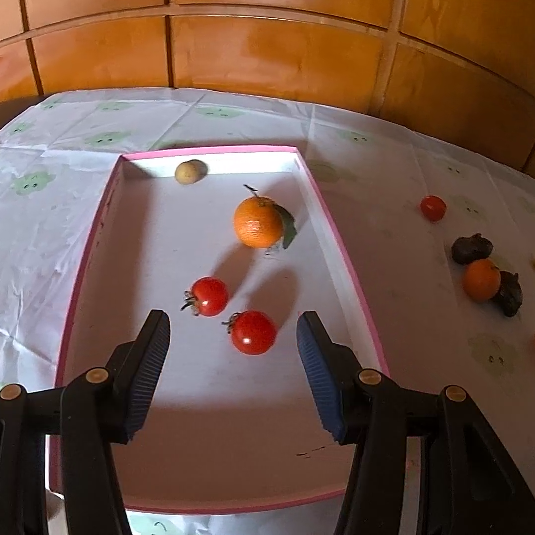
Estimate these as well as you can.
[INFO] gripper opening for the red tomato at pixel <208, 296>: 3 centimeters
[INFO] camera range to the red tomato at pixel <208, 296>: 19 centimeters
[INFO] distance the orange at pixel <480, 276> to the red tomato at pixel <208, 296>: 24 centimeters
